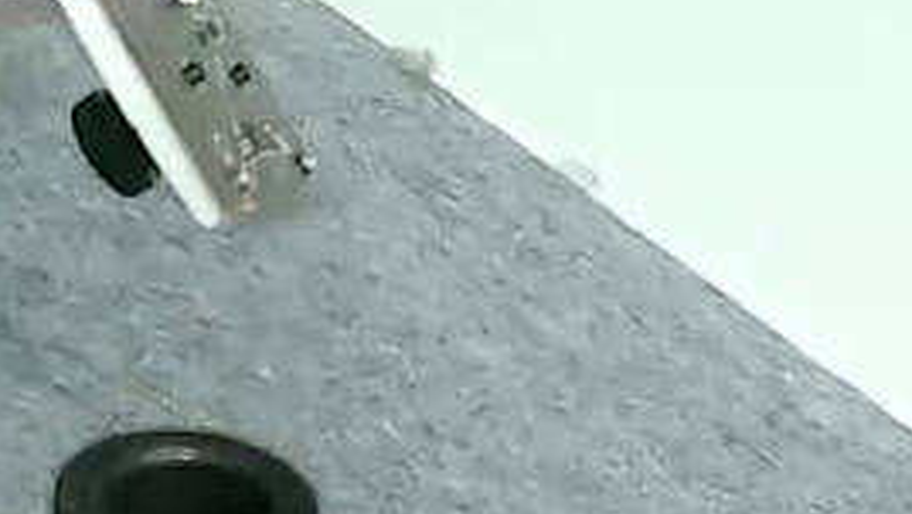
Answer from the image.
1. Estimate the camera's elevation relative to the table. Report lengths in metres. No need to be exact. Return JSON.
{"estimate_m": 0.18}
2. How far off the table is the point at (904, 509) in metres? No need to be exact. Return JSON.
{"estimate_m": 0.00}
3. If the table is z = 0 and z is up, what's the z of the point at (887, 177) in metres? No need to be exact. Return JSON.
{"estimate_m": 0.05}
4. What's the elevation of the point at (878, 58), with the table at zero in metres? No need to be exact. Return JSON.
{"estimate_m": 0.08}
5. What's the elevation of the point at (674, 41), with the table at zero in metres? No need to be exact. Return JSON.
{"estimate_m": 0.05}
